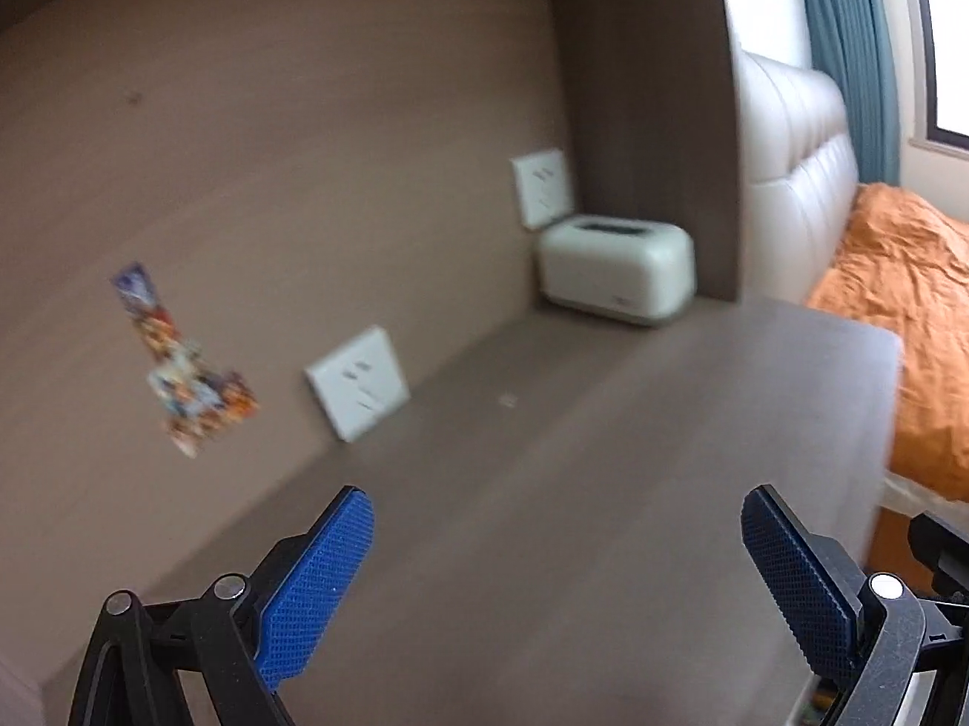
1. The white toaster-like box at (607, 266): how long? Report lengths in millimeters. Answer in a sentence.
The estimated length of the white toaster-like box at (607, 266) is 182 millimeters.
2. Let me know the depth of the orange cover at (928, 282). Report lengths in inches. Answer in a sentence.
Along the camera's viewing axis, the orange cover at (928, 282) is 37 inches out.
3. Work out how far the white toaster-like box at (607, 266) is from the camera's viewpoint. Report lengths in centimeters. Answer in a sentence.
Seen from the camera, the white toaster-like box at (607, 266) lies at a depth of 47 centimeters.
